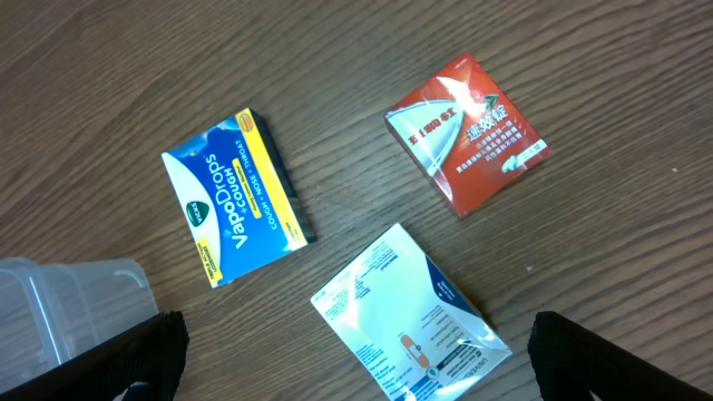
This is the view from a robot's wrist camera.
1. If this photo were printed across a two-page spread, which page would the red box located at (469, 138) be on, left or right?
Right.
2. Is the red box located at (469, 138) closer to the image's right edge than to its left edge?
Yes.
